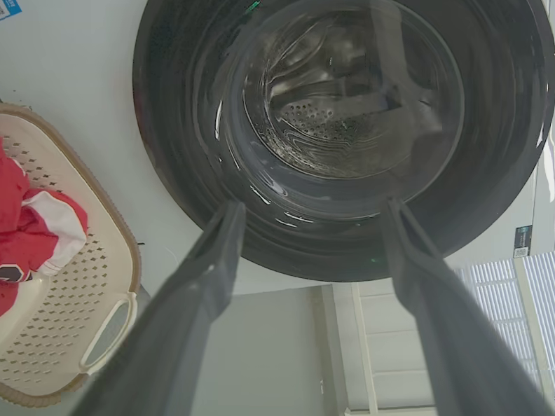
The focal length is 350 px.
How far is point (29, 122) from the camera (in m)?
0.39
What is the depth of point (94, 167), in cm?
51.3
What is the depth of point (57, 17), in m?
0.40
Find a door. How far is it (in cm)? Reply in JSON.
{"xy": [176, 118], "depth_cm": 42.9}
